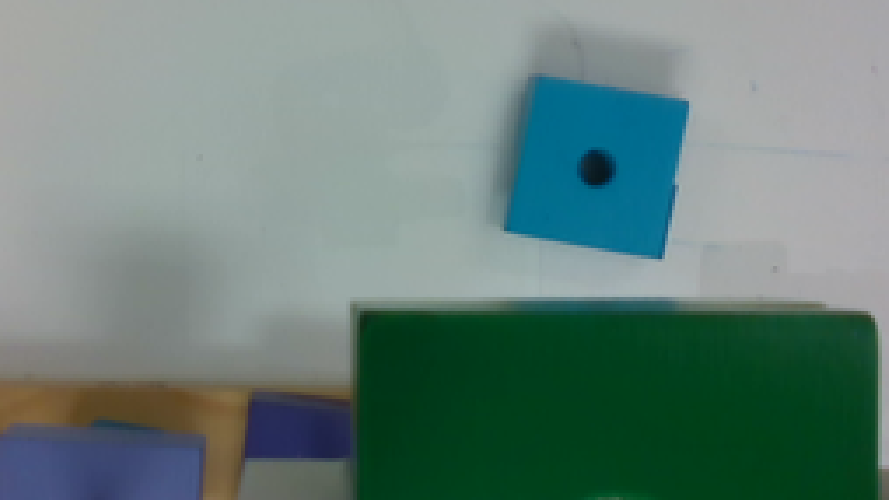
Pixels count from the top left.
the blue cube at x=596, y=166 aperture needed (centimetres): 6.9
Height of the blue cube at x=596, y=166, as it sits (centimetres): 2.5
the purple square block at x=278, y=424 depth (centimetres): 46.7
